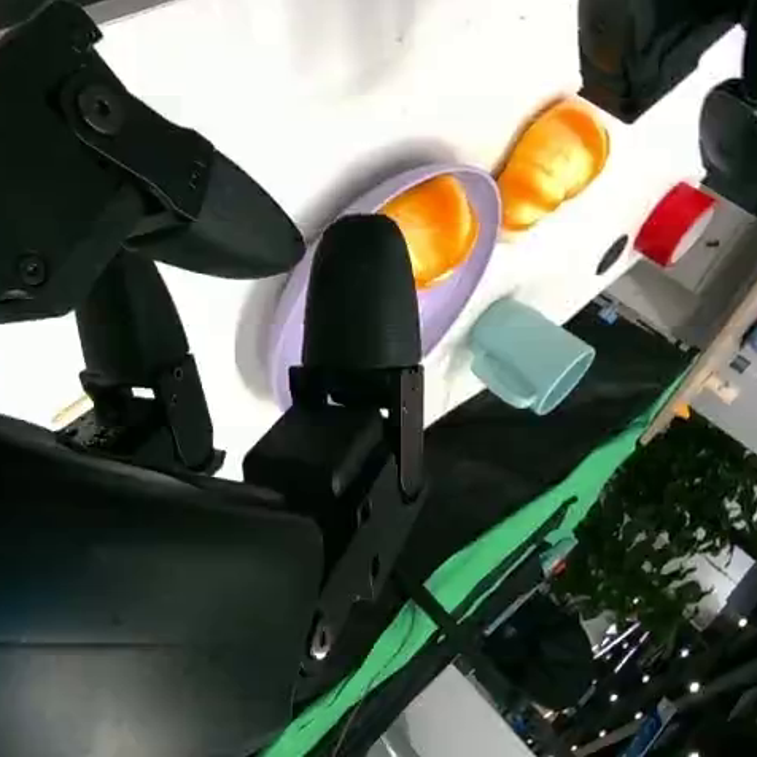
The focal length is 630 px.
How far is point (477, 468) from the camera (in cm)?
101.1
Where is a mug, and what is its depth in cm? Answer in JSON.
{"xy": [528, 353], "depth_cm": 56.5}
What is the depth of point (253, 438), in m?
0.439
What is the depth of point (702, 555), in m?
3.992
